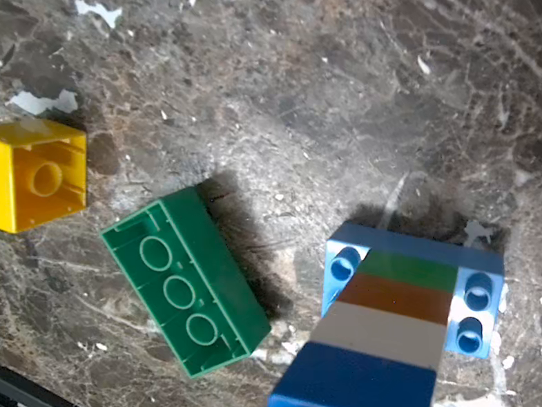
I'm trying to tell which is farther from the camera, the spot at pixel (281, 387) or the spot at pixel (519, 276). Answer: The spot at pixel (519, 276).
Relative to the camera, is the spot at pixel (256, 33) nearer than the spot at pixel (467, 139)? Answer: No.
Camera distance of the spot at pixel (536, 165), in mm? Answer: Approximately 144 mm.
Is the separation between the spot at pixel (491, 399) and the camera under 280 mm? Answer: Yes.
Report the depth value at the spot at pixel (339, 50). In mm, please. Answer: Approximately 166 mm.
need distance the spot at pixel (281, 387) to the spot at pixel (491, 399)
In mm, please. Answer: Approximately 124 mm.
